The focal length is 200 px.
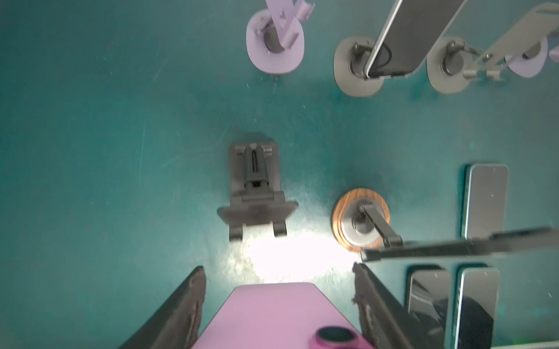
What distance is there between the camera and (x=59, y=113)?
0.251 meters

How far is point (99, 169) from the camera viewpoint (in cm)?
26.0

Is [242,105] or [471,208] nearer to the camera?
[242,105]

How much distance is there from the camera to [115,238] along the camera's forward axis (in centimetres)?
26.7

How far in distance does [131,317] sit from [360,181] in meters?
0.379

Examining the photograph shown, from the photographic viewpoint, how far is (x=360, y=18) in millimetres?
292

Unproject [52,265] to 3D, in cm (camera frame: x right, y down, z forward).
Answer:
(-29.6, 12.0, 26.0)

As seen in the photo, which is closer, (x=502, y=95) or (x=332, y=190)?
(x=332, y=190)

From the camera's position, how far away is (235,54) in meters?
0.273

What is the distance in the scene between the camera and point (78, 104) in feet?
0.832

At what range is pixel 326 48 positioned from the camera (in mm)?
288

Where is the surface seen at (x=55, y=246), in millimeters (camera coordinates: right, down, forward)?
(-291, 97, 259)

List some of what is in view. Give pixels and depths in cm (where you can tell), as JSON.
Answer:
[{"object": "pink-backed phone", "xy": [265, 314]}, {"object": "empty black phone stand", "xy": [254, 193], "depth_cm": 18.3}]

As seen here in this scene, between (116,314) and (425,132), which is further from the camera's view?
(425,132)

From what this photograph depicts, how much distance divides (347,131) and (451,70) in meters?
0.190

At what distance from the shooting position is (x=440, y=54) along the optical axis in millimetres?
310

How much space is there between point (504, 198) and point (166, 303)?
502 mm

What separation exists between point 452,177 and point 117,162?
508 millimetres
